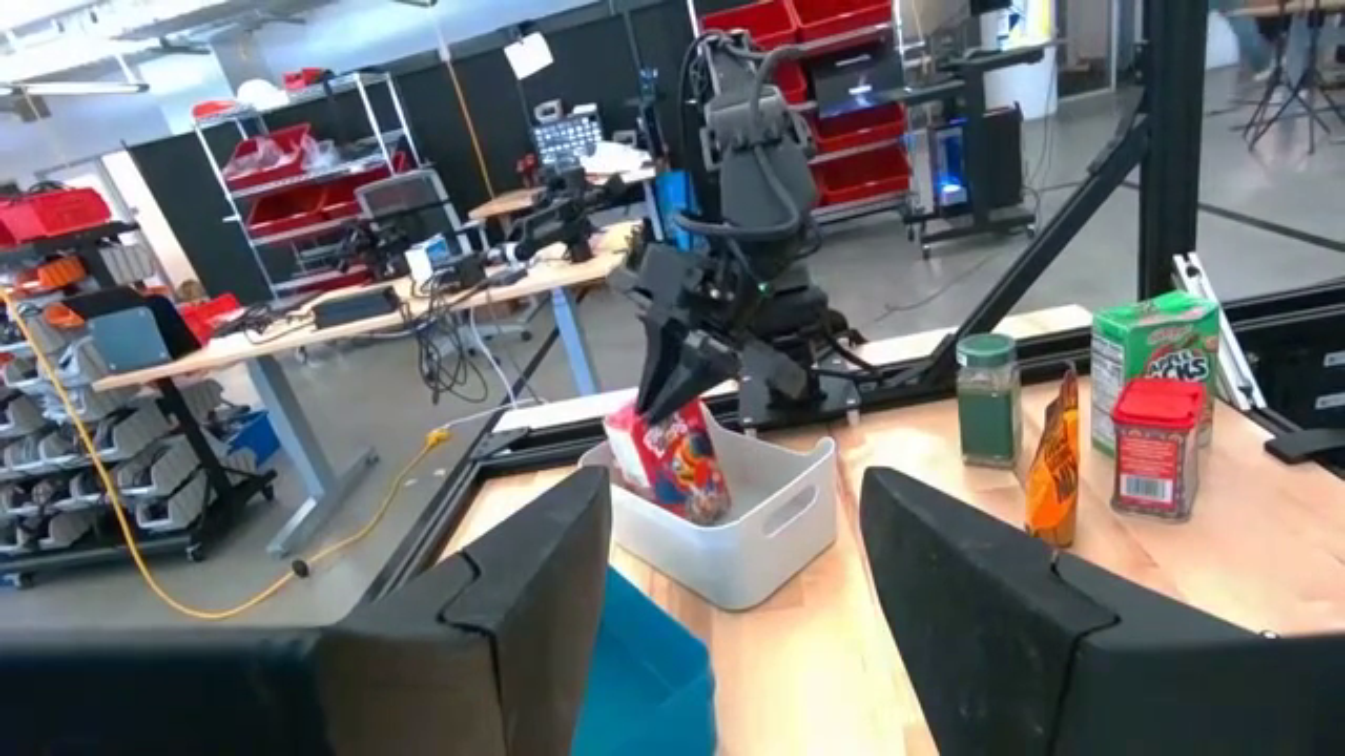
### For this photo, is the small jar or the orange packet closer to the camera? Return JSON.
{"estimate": "orange packet"}

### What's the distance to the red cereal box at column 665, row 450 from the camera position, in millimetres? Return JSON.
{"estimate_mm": 535}

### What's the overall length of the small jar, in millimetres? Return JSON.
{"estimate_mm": 113}

